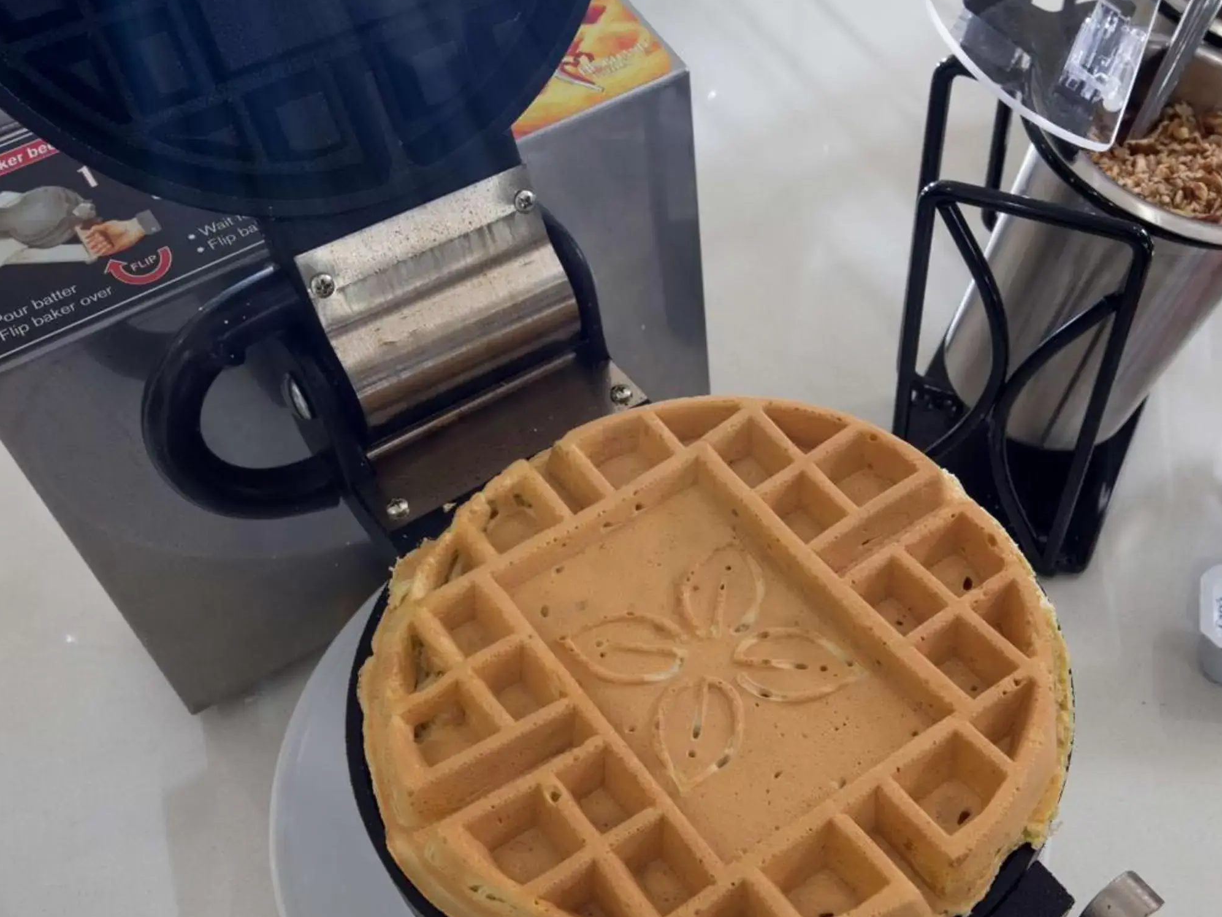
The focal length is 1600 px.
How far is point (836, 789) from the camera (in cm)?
38.9
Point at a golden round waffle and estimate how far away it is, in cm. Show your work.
Position in the image: (717, 701)
Edge pixels: (364, 740), (1065, 668)
Size in pixels = sqrt((1065 - 364)^2 + (740 - 668)^2) = 705 px
Real size: about 17.7 cm
Distance from the camera = focal length * real size / size in pixels = 1600 * 17.7 / 705 = 40.2 cm
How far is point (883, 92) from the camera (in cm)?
74.9
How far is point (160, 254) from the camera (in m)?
0.446
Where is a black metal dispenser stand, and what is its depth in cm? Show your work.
Position in the image: (982, 425)
Edge pixels: (953, 57), (1052, 573)
Size in pixels = sqrt((1052 - 953)^2 + (573 - 57)^2) = 525 px
Real size: about 18.3 cm
Distance from the camera = focal length * real size / size in pixels = 1600 * 18.3 / 525 = 55.8 cm
